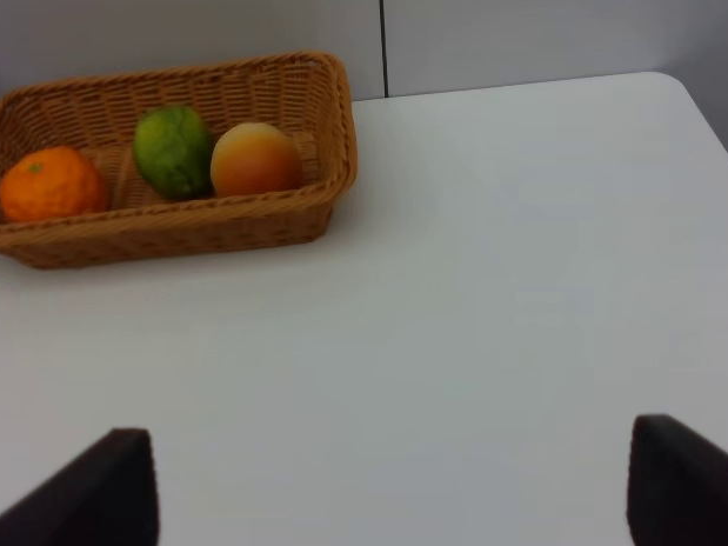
How much distance lies between the surface at x=157, y=240 and the surface at x=67, y=40, point to point? Tell me briefly.
The surface at x=157, y=240 and the surface at x=67, y=40 are 238 millimetres apart.
From the camera's viewpoint, is the surface at x=157, y=240 closer in than the surface at x=169, y=465? Yes or no?
No
Compared with the surface at x=45, y=232, is the surface at x=67, y=40 farther from the camera? Yes or no?
Yes
Now find how far the surface at x=98, y=71 is from the surface at x=169, y=465. Tell me briefly.
The distance separating the surface at x=169, y=465 and the surface at x=98, y=71 is roughly 399 millimetres.
